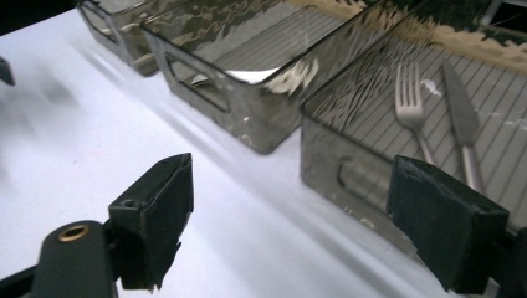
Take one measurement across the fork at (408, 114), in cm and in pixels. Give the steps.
True size ≈ 2.6 cm
Endpoints: (396, 117), (424, 112)
Apparent size = √((424 − 396)² + (117 − 112)²) = 28 px
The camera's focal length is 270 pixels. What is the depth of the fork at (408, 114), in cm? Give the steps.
Depth = focal length × true size ÷ apparent size = 270 × 2.6 ÷ 28 = 25.1 cm
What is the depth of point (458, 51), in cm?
30.1
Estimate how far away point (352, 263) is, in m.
0.173
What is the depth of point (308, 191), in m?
0.206
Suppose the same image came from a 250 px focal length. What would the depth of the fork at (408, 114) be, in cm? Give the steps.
Depth = focal length × true size ÷ apparent size = 250 × 2.6 ÷ 28 = 23.2 cm
